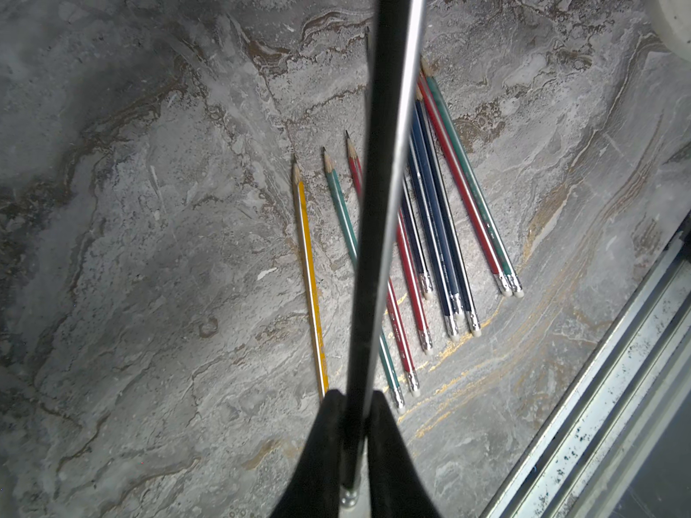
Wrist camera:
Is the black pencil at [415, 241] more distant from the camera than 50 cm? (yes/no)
no
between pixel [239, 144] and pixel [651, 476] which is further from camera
pixel [651, 476]
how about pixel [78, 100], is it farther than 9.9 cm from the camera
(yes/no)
yes
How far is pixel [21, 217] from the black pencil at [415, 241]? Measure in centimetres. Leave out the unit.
25.7
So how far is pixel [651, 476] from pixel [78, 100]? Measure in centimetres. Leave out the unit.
50.5
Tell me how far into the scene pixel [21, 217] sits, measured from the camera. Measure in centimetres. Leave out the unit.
19.2
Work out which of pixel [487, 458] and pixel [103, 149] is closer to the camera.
pixel [103, 149]
